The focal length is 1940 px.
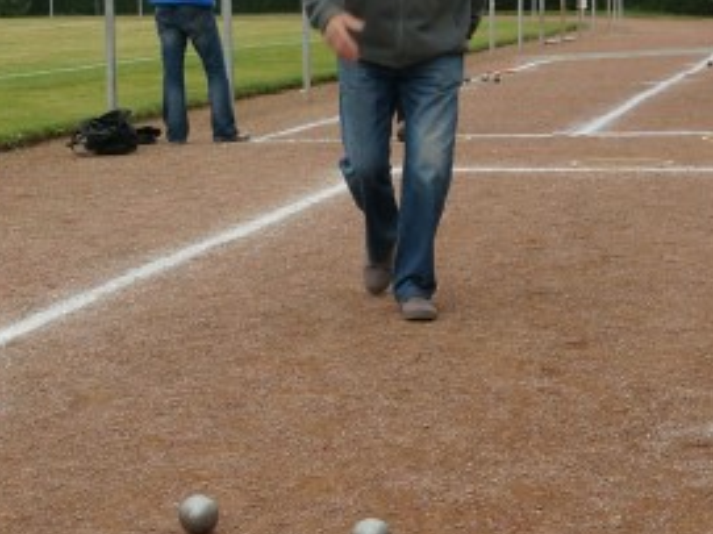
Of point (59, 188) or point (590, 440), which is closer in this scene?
point (590, 440)

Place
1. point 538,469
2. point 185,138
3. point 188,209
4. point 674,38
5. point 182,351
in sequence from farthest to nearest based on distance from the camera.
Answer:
point 674,38 → point 185,138 → point 188,209 → point 182,351 → point 538,469

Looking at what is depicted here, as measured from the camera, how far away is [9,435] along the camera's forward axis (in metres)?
5.89

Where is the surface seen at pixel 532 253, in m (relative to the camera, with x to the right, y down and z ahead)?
(0.84, -0.06, 9.23)

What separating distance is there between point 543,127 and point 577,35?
2528 centimetres

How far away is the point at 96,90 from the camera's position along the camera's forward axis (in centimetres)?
2222

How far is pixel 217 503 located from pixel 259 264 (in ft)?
13.3

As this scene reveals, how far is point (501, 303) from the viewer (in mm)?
7975

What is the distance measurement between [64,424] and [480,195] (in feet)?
18.8

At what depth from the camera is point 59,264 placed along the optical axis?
9.17 m

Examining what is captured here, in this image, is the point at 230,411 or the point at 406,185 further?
the point at 406,185

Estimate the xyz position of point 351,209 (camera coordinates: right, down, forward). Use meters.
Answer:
(-0.03, -0.33, 10.98)

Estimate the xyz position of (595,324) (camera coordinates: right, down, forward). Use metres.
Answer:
(0.92, 0.22, 7.48)

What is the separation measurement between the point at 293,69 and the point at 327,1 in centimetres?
1799

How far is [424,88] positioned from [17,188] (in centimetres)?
517

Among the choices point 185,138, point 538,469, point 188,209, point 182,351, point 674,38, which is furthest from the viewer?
point 674,38

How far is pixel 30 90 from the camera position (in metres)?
22.4

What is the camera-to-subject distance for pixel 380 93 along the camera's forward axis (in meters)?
8.12

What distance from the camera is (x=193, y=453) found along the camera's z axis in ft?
18.7

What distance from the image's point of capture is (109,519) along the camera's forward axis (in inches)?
199

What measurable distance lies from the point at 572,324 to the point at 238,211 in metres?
3.84

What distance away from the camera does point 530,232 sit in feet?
32.5

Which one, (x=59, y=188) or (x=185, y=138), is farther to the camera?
(x=185, y=138)
